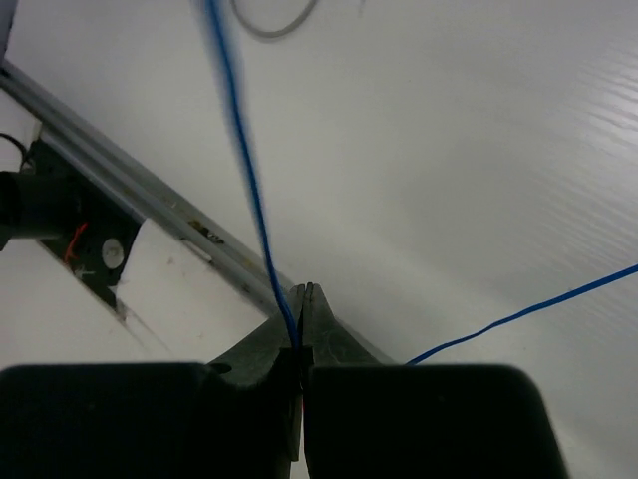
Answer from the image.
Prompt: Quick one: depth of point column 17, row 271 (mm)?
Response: The depth is 476 millimetres.

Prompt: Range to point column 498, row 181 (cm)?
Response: The camera is 22.1 centimetres from point column 498, row 181.

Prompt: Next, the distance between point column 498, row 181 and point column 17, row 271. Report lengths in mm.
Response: Approximately 540 millimetres.

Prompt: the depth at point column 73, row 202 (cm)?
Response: 38.4 centimetres or so.

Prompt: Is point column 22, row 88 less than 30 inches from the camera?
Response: Yes

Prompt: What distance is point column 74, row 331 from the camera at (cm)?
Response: I'd say 42.2 centimetres.

